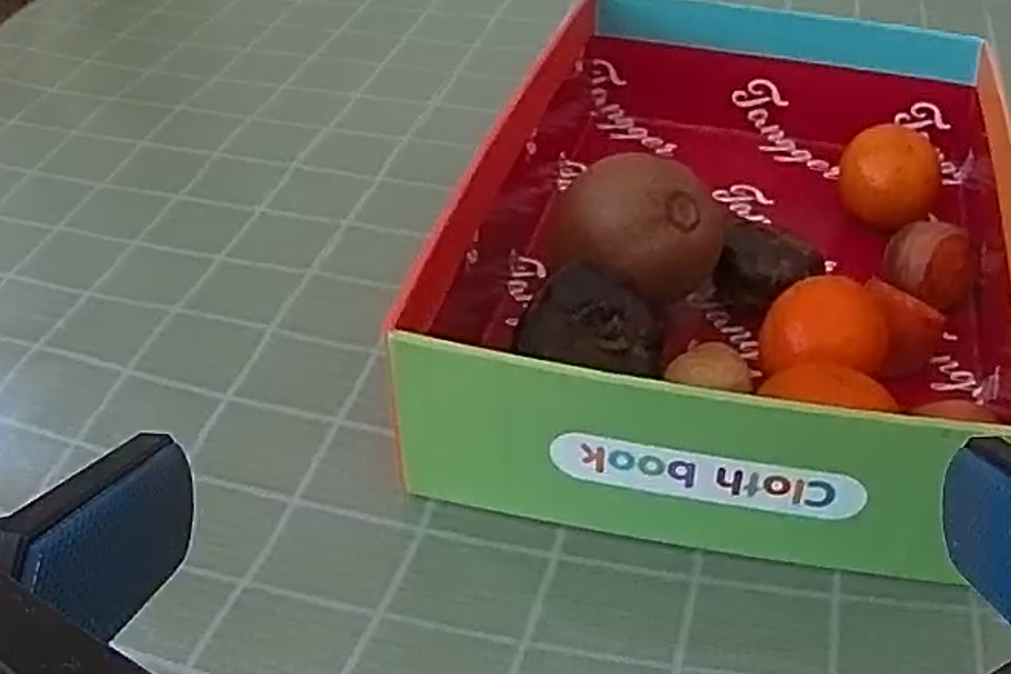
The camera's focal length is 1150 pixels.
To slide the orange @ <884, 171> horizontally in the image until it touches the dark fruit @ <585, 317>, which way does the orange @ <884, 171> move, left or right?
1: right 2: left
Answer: 2
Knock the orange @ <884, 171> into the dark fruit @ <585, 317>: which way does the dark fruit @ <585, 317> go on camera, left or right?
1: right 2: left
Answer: 2
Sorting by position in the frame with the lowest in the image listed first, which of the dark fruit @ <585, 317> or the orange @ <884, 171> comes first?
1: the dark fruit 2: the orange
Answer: 1
